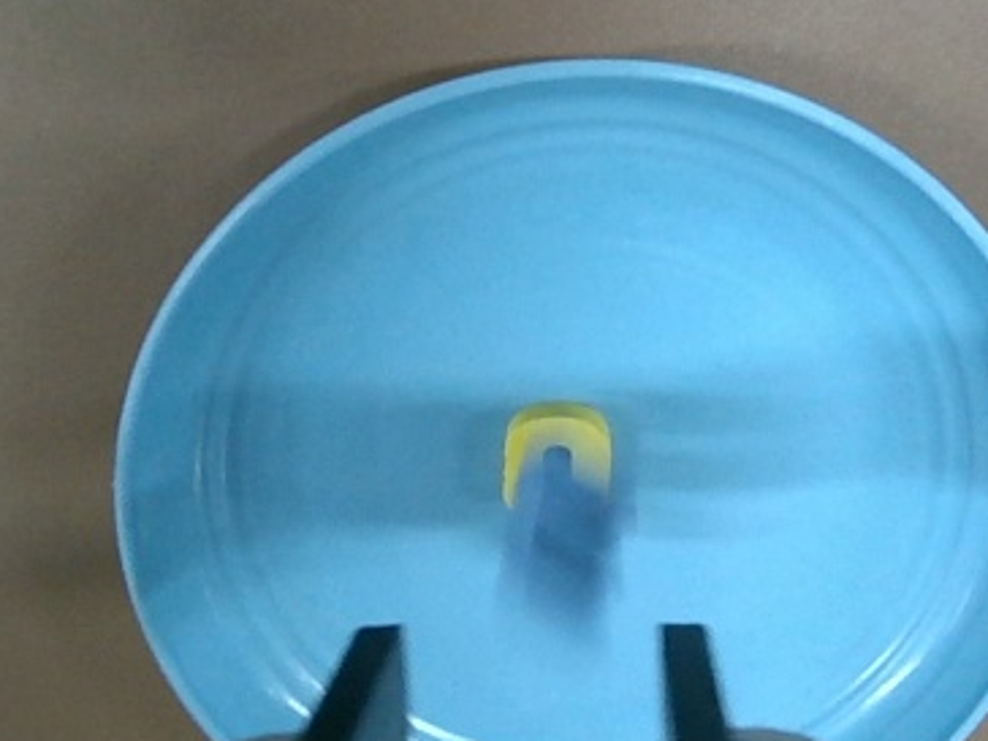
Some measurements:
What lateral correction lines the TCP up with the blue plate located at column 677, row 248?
Approximately 2.7 centimeters right.
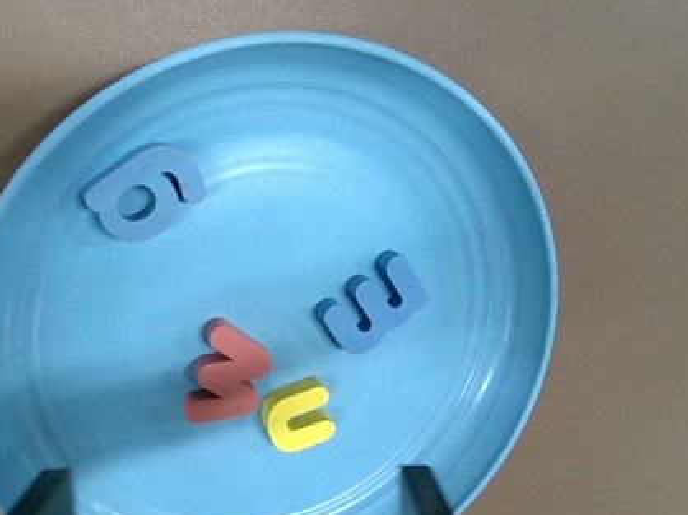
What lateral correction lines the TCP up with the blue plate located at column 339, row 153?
Approximately 3.1 centimeters right.
